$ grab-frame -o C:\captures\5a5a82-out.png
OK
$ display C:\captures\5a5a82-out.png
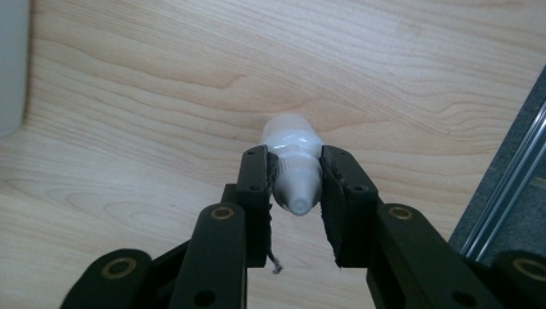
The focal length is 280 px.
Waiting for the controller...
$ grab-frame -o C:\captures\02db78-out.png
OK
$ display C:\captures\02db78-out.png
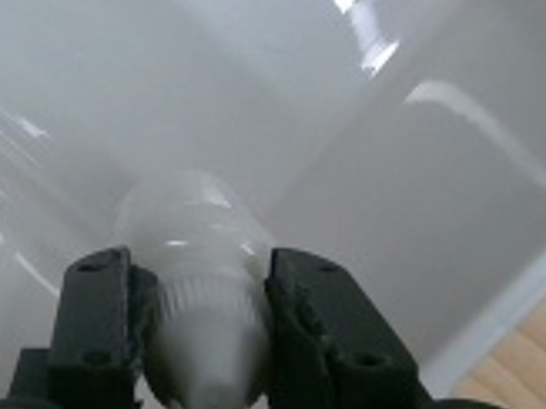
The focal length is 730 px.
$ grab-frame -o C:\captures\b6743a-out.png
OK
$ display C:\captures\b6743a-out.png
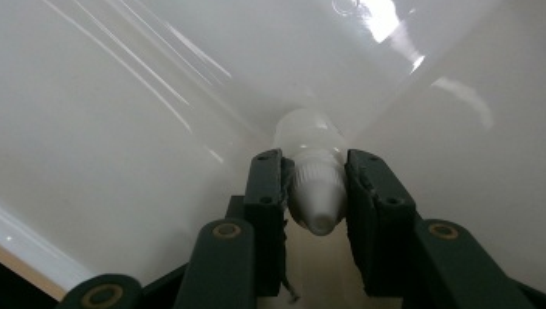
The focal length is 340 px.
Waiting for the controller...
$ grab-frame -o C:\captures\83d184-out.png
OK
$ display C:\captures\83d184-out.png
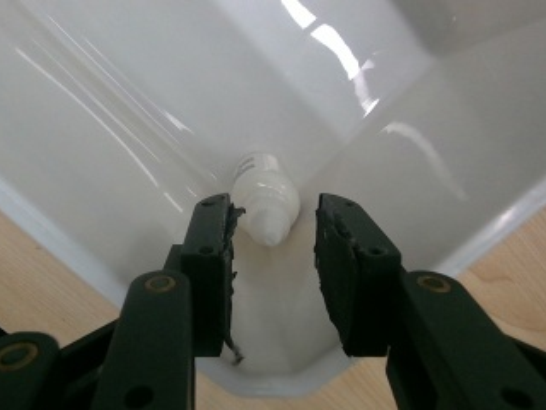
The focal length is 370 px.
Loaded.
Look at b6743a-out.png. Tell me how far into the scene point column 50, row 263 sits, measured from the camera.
0.213 m
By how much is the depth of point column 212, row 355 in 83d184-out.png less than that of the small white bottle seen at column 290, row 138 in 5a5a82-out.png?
0.046 m
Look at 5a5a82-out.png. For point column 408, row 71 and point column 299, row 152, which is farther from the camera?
point column 408, row 71
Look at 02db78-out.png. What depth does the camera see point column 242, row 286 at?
0.104 m
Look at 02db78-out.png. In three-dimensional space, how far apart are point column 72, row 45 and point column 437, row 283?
0.138 m
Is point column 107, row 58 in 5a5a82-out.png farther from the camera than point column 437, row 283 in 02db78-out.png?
yes
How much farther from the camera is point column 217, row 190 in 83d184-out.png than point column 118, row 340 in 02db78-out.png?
0.133 m
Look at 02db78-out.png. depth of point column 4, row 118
0.218 m
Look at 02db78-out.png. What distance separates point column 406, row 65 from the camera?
0.234 m
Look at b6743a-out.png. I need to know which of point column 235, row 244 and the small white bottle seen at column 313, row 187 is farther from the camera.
the small white bottle seen at column 313, row 187
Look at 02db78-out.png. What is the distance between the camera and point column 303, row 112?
0.233 m
